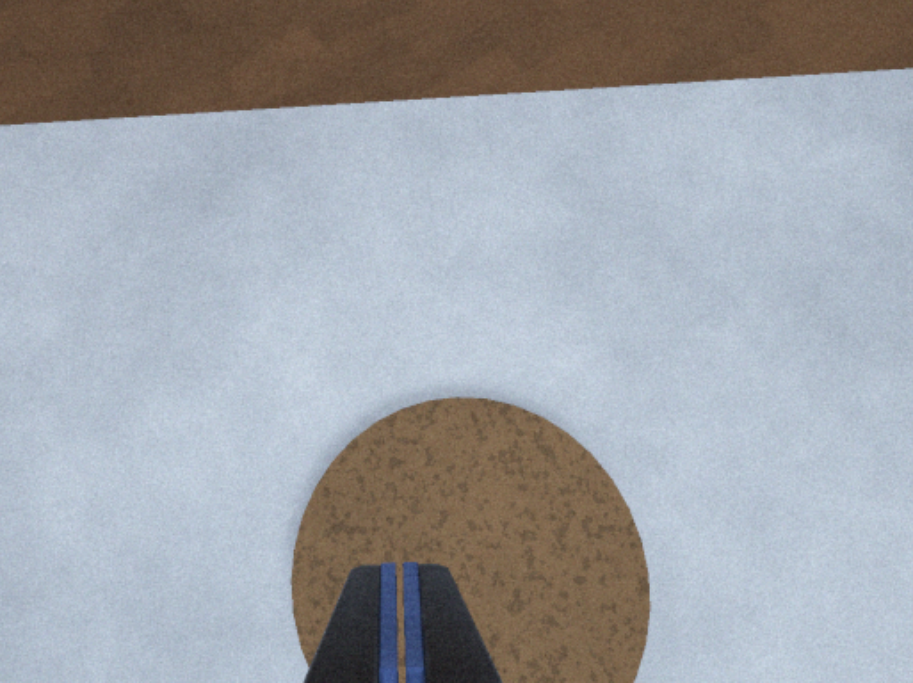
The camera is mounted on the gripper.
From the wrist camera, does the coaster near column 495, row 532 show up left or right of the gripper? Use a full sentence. To reach the coaster near column 495, row 532, the hand has to go right.
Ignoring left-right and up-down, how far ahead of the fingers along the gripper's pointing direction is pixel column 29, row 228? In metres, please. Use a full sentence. Along the tool axis, pixel column 29, row 228 sits beyond the tool tip by 0.149 m.
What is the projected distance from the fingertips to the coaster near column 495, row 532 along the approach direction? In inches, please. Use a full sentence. Along where the gripper points, the separation between its tips and the coaster near column 495, row 532 is 3.2 in.
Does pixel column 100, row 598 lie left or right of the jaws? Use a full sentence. To grasp pixel column 100, row 598, the jaws have to slide left.
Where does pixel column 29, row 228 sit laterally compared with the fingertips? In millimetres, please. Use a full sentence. The TCP must translate sideways to align with pixel column 29, row 228, by 129 mm left.
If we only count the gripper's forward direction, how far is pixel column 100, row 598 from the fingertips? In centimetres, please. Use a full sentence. The axial distance from the jaws to pixel column 100, row 598 is 8.2 cm.
